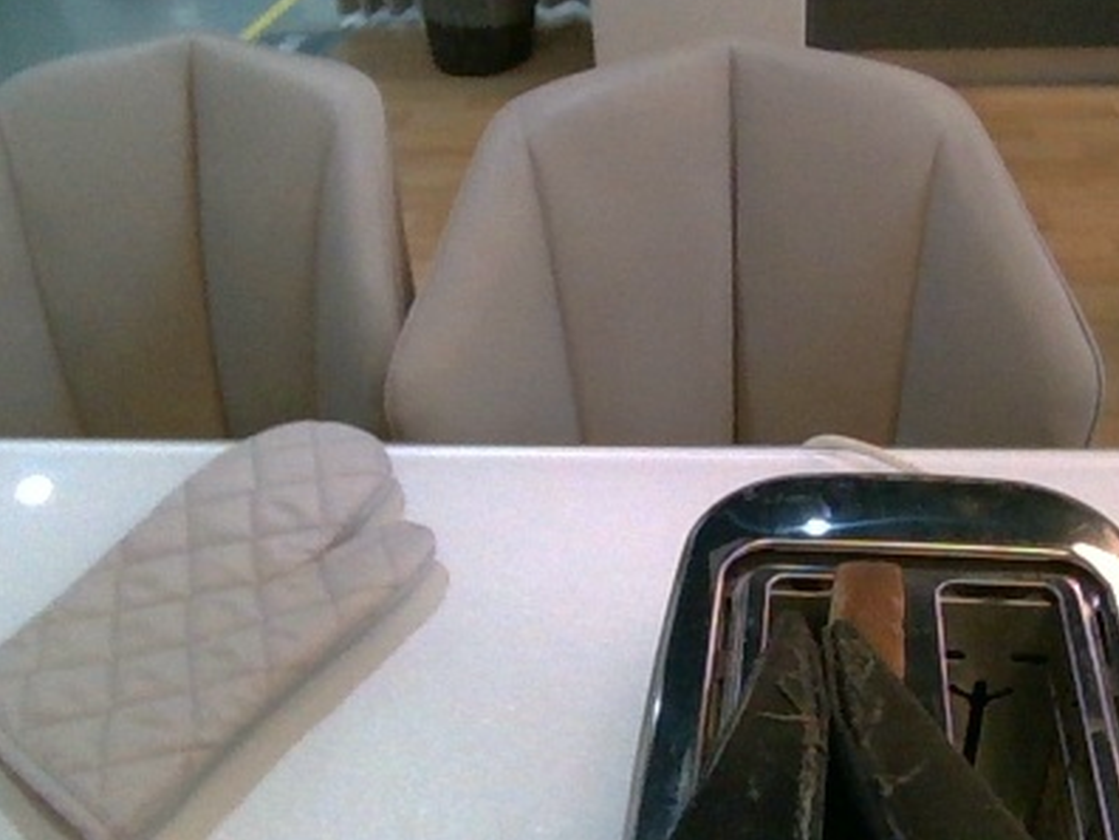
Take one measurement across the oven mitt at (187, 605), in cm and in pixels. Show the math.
True span ~ 25.9 cm
Edges: (9, 769), (372, 437)
Apparent span = sqrt((372 - 9)**2 + (769 - 437)**2) = 492 px
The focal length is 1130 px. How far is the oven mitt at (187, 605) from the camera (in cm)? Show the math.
Depth = focal length * true span / apparent span = 1130 * 25.9 / 492 = 59.5 cm
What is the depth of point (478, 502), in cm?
68.1
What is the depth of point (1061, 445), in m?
0.781
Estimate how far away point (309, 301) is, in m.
0.884
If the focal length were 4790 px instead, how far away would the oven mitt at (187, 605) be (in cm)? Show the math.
Depth = focal length * true span / apparent span = 4790 * 25.9 / 492 = 252.2 cm
